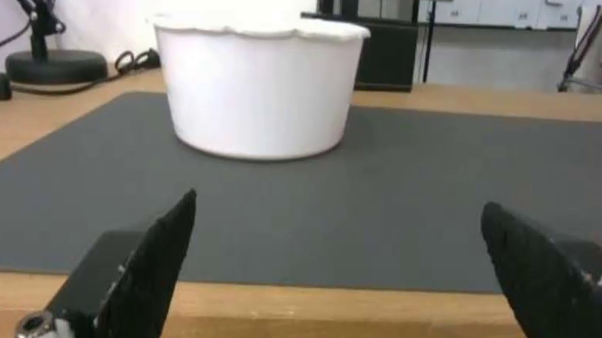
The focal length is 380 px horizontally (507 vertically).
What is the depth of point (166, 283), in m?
0.11
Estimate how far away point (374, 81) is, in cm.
68.9
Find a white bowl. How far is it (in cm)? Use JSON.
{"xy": [261, 88], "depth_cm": 33.9}
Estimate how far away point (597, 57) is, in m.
1.91
